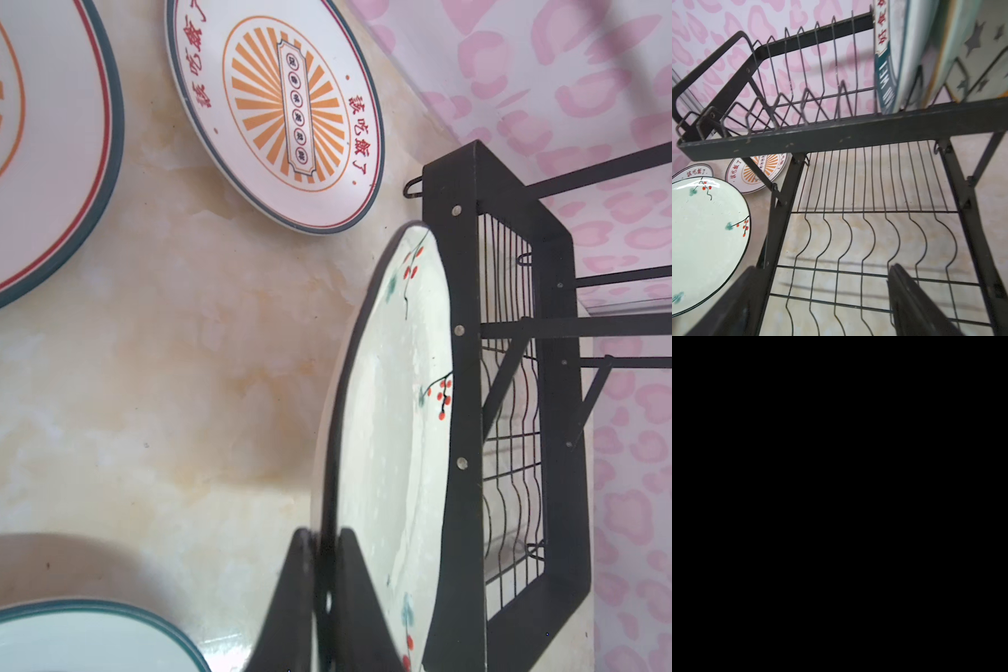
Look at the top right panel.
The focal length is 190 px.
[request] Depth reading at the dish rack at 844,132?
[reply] About 117mm.
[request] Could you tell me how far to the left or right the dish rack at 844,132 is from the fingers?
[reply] About 16mm right.
